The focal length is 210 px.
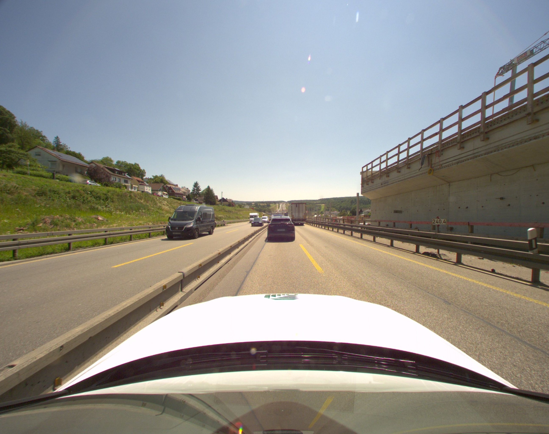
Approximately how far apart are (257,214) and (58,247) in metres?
49.5

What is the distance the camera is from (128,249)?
995 centimetres

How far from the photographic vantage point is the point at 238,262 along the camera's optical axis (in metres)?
6.96

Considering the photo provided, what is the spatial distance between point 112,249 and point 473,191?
18199 mm

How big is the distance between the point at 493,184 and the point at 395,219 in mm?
8238

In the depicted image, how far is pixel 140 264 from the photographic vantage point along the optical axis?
698cm

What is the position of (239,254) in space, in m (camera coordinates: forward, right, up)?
(8.59, -1.61, -1.58)

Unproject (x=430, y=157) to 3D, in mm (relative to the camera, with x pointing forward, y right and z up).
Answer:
(11710, 8698, 3261)

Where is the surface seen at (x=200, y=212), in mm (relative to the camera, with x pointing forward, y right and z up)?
(16220, -6159, 295)

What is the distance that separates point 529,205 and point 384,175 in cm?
953

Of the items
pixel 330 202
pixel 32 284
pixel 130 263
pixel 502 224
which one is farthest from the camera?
pixel 330 202

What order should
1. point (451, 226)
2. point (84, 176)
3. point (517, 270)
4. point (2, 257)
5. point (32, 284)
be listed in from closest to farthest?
point (32, 284) < point (517, 270) < point (2, 257) < point (451, 226) < point (84, 176)

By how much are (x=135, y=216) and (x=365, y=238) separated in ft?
129

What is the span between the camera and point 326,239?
13619 millimetres

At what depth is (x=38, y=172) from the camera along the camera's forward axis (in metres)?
49.1

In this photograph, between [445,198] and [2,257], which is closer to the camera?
[2,257]

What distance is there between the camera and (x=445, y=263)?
21.5 ft

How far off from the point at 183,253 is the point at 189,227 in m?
6.45

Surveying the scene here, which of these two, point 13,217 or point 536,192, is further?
point 13,217

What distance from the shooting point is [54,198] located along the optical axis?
88.3 feet

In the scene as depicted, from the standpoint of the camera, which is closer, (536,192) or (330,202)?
(536,192)

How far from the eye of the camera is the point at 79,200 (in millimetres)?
30905

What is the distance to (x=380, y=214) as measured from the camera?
1992cm
